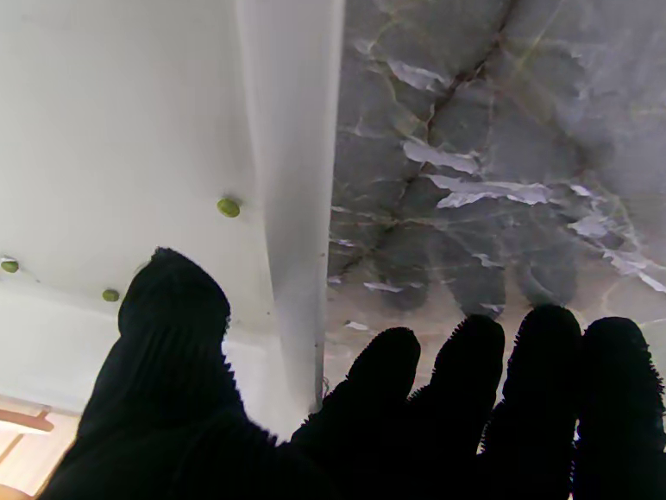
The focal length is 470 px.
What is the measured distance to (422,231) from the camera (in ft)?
0.426

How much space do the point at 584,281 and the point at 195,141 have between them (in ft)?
0.361

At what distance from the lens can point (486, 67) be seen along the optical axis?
0.288ft

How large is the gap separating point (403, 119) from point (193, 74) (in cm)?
4.3

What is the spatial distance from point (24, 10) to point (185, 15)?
3.1 centimetres

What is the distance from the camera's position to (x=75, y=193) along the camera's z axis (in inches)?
4.96

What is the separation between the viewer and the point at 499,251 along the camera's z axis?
12.9cm

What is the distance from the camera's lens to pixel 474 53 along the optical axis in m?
0.086

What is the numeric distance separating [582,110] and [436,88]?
29mm

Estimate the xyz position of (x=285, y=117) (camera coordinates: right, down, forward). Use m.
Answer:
(-0.009, -0.025, 0.093)

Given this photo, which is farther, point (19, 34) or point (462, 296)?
point (462, 296)

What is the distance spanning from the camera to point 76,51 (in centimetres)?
9.3

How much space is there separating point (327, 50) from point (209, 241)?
0.067m

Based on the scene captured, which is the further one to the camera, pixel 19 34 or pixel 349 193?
pixel 349 193

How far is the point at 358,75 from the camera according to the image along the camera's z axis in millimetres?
95

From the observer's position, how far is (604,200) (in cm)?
10.6

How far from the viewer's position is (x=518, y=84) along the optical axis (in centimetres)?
8.9

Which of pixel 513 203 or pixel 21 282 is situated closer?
pixel 513 203

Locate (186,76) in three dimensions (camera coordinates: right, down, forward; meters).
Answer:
(-0.027, -0.032, 0.092)

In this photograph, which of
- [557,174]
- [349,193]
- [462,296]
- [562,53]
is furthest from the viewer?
[462,296]

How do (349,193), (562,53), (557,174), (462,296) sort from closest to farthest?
(562,53) < (557,174) < (349,193) < (462,296)

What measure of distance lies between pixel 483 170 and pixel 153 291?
7.5 centimetres

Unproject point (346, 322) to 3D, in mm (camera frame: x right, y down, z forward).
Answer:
(6, 28, 182)
